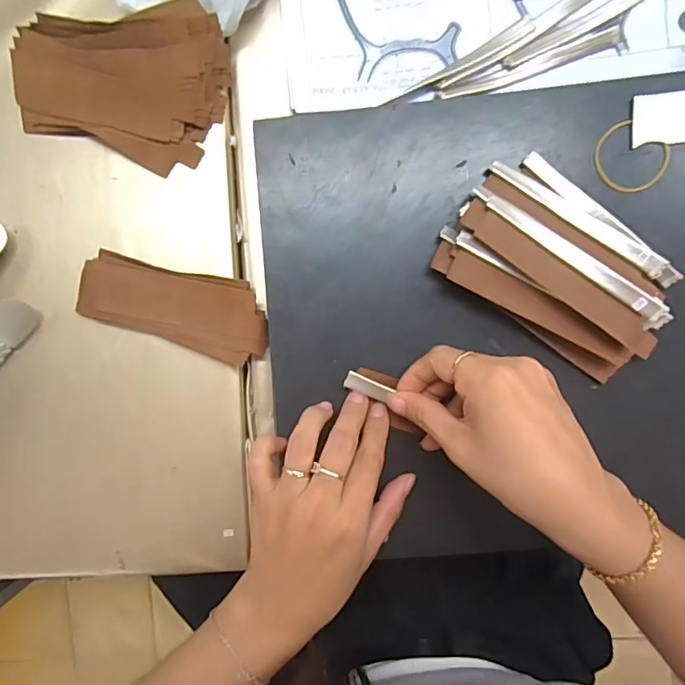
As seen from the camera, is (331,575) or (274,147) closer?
(331,575)

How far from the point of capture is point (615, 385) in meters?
0.331

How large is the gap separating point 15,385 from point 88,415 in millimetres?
56

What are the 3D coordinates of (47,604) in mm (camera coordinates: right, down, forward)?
(-693, 615, 1054)

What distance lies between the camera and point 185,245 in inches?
13.47

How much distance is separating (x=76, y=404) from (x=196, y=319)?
118 millimetres

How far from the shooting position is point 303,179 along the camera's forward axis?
1.051ft

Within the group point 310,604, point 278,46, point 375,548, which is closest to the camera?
point 310,604

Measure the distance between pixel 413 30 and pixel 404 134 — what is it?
0.260ft

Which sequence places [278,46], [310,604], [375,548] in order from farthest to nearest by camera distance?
[278,46]
[375,548]
[310,604]

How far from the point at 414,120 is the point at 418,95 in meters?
0.028

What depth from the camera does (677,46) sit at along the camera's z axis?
0.344 meters

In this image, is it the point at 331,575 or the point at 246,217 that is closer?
the point at 331,575

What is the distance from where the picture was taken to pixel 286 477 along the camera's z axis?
28.4 centimetres

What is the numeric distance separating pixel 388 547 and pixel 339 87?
0.321m

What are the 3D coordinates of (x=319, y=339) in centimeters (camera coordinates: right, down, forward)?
(-1.6, -0.2, 32.4)

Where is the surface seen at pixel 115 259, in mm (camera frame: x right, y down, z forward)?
(-156, -57, 322)

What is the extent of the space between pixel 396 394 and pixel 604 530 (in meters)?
0.129

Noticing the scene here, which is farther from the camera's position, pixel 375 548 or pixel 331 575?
pixel 375 548

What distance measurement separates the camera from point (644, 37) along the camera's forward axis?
1.125 feet

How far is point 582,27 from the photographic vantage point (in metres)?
0.338

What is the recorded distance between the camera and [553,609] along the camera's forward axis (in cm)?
40.7

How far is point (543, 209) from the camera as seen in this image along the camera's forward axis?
0.318m
